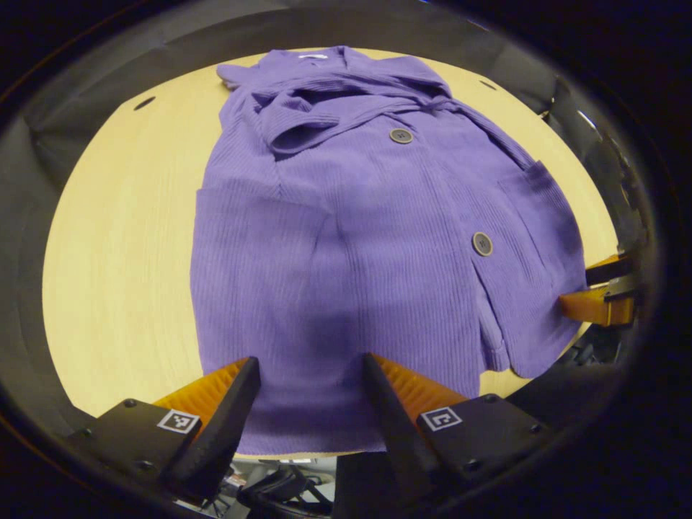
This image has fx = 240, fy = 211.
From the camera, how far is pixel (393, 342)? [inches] around 5.7 inches
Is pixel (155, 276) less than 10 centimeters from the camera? no
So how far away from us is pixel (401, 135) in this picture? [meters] around 0.196 meters
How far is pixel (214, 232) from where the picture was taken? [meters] around 0.147 meters
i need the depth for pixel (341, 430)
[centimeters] around 12.5 centimeters
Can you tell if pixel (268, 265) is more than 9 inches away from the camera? no
